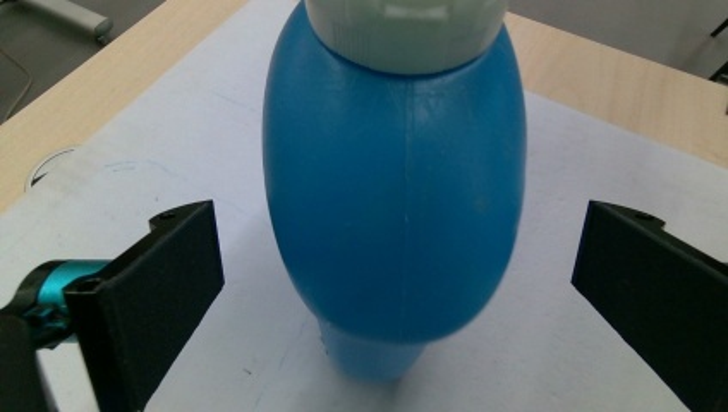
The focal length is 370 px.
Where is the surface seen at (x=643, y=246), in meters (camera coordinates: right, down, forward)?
(0.059, 0.009, 0.078)

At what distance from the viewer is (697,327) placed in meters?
0.067

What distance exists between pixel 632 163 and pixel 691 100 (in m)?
0.123

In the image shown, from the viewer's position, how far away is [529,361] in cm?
19.8

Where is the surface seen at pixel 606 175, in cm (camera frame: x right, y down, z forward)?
(16.7, -2.1, 25.5)

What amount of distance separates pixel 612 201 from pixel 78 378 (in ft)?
1.081

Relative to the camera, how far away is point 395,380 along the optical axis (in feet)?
0.633

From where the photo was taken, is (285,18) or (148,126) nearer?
(148,126)

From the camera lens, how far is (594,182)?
0.252m

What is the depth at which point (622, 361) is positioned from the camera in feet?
0.653

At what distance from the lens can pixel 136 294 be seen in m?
0.064

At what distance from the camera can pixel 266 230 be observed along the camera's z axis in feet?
0.757

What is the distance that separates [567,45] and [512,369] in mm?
302

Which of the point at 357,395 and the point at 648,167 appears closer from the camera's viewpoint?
the point at 357,395

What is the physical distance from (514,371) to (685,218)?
15.9 centimetres

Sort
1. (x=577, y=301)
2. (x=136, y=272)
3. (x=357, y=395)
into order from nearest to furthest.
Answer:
(x=136, y=272), (x=357, y=395), (x=577, y=301)

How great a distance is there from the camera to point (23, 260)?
0.719 ft

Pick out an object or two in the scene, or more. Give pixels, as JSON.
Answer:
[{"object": "bottle", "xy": [395, 198]}]
